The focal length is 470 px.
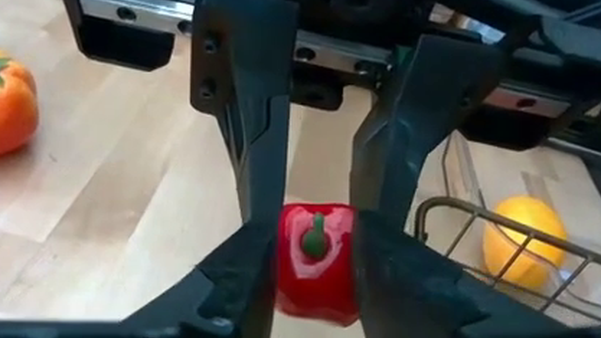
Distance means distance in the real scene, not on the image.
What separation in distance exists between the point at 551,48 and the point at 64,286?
268mm

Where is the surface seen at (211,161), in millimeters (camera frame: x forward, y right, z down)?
(376, -73, -6)

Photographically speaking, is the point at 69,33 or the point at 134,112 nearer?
the point at 134,112

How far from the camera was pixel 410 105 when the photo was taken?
139mm

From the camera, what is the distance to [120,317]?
26.2cm

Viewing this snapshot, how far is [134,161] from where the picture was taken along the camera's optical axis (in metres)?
0.35

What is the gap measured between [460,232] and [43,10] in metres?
0.47

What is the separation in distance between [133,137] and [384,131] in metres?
0.28

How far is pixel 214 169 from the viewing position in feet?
1.22

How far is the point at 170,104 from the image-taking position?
415 mm

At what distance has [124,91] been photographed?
410mm

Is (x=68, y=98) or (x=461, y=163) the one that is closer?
(x=68, y=98)

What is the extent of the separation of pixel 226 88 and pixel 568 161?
0.50 metres

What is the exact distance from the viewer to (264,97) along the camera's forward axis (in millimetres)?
127

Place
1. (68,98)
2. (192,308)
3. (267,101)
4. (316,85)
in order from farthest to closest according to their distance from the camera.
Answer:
(68,98) > (316,85) > (267,101) > (192,308)

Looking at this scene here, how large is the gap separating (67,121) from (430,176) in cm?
32.3

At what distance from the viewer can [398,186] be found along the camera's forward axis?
4.99 inches

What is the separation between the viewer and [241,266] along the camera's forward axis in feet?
0.25

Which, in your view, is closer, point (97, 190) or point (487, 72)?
point (487, 72)

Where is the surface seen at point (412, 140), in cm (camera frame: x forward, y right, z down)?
(13.5, 3.2, -0.8)

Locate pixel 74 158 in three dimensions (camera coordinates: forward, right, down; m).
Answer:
(0.337, -0.169, -0.008)

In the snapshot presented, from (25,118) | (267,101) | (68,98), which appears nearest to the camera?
(267,101)

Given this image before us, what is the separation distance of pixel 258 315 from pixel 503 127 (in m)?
0.15
